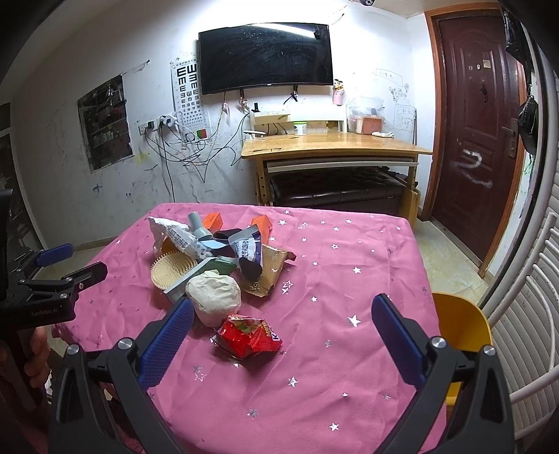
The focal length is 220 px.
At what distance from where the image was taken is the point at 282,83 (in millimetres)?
1230

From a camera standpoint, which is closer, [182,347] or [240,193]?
[182,347]

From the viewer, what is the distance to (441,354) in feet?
0.171

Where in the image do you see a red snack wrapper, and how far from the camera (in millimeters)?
[249, 337], 173 millimeters

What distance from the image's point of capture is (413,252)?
0.271 metres

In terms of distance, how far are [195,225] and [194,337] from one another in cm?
17.4

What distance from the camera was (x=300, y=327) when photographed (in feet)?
0.646

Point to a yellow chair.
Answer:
(461, 325)

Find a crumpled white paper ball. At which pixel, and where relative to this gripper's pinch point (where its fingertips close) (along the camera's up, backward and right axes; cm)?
(214, 297), offset (-2.1, -6.7, -6.6)

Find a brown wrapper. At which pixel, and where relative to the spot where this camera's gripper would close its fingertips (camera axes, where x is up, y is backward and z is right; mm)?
[269,271], offset (-1, -113, -14)

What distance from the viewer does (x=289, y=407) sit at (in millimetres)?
130

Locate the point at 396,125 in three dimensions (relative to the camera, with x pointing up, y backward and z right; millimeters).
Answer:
(1009, -1526, 1034)

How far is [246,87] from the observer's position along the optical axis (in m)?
1.228

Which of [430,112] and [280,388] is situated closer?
[280,388]

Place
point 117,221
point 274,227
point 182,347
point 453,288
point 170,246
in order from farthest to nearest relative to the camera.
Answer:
point 117,221 > point 453,288 > point 274,227 > point 170,246 > point 182,347

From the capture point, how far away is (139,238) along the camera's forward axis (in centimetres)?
36.6

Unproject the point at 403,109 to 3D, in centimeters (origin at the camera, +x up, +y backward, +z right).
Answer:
(116.0, -144.3, 110.3)

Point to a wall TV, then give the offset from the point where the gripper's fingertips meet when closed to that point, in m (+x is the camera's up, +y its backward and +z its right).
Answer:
(266, 58), offset (1.298, -0.974, -0.103)

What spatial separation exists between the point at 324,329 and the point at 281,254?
10.4cm

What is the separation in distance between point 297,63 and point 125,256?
5.167 feet

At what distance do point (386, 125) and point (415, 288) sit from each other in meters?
1.841

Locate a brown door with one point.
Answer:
(479, 133)

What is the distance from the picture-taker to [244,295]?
0.234 meters
